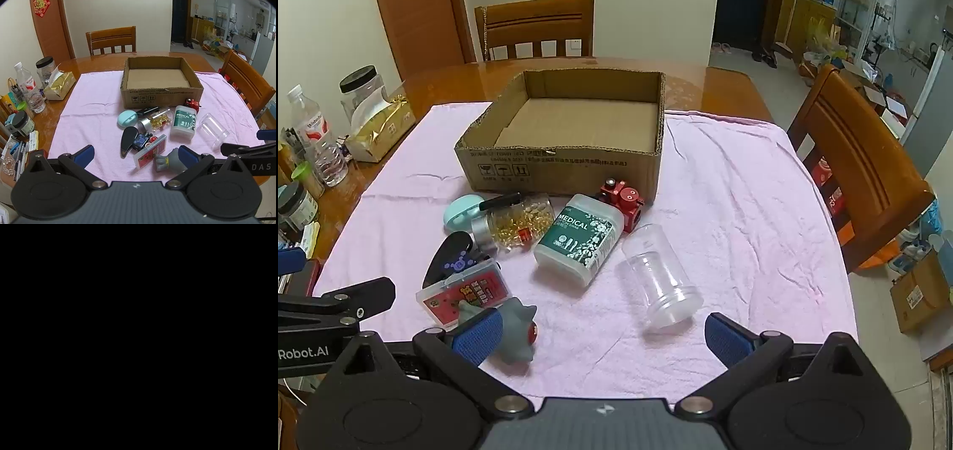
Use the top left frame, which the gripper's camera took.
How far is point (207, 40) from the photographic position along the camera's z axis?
285.6 cm

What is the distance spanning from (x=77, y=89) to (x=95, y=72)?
137 millimetres

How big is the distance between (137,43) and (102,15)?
803 millimetres

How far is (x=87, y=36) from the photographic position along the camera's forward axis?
80.2 cm

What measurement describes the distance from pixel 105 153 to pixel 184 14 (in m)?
4.23

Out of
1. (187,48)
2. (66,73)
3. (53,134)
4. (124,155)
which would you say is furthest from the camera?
(187,48)

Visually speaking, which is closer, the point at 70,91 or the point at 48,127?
the point at 48,127

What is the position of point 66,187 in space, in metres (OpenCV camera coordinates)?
(-0.035, 0.036, 0.050)

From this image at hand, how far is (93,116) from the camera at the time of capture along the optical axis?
1.288ft

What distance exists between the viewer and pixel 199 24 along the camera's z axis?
2.64m

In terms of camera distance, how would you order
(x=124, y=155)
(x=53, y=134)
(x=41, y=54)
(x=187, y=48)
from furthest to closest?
1. (x=187, y=48)
2. (x=41, y=54)
3. (x=53, y=134)
4. (x=124, y=155)

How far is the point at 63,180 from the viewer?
5.5 cm

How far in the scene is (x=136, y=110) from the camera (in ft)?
1.33

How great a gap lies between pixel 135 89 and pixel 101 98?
0.516ft

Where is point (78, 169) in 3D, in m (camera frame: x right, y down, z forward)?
(-0.036, 0.034, 0.070)

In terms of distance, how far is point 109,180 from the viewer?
0.27 m

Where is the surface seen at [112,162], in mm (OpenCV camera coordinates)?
(-58, 115, 295)

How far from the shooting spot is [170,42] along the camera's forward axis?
1977 mm

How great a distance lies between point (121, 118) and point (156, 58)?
0.33m

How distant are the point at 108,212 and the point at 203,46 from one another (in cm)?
391.9

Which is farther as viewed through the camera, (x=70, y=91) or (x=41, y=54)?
(x=41, y=54)

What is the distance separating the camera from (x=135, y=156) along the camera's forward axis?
0.25 meters

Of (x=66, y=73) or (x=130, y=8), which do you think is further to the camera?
(x=130, y=8)
